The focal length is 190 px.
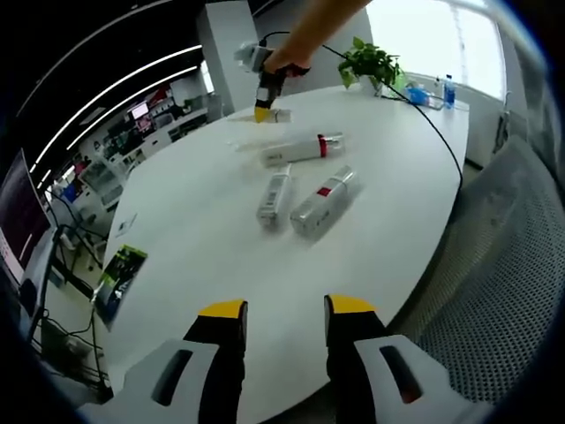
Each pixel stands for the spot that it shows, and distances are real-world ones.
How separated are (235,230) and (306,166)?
175 mm

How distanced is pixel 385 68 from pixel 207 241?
1.156 metres

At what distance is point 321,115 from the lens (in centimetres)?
59.2

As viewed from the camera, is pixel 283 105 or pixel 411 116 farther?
pixel 283 105

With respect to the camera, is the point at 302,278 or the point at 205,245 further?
the point at 205,245

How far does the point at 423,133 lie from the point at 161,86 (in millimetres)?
6394

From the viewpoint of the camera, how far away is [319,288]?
16.6 cm

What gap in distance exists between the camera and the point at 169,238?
26.2 cm

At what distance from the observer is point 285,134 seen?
1.605 ft

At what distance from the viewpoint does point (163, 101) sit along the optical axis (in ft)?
13.117

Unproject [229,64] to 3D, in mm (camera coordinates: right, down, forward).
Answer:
(-819, -2134, 1977)

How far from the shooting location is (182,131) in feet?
9.143

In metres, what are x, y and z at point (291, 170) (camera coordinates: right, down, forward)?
(0.010, -0.075, 0.331)

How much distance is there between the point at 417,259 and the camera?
158 millimetres

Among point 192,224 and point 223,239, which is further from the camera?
point 192,224

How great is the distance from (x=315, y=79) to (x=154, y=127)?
3.821 metres

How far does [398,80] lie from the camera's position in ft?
2.621

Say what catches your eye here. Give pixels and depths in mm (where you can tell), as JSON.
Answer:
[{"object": "slim bottle", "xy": [275, 196], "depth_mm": 236}, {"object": "red label", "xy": [324, 192], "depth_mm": 225}, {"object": "red band", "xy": [323, 146]}, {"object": "tube", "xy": [279, 116]}, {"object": "black cable", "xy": [433, 126]}, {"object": "potted plant", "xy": [374, 59]}]
